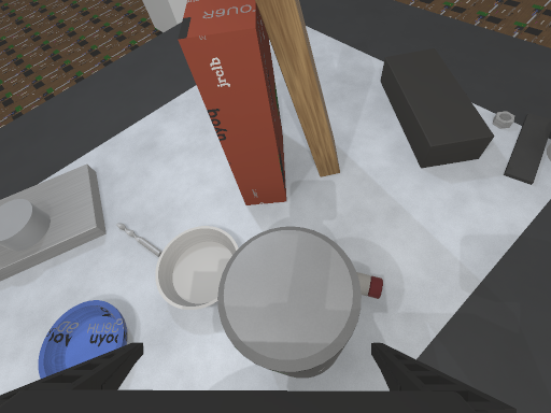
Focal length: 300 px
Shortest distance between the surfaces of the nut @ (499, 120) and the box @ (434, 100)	0.033 m
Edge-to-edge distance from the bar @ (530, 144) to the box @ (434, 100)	0.025 m
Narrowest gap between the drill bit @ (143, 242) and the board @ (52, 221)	0.014 m
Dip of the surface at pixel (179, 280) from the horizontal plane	1°
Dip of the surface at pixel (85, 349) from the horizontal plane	0°
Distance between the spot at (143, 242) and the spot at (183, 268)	0.051 m
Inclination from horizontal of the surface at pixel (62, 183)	0°
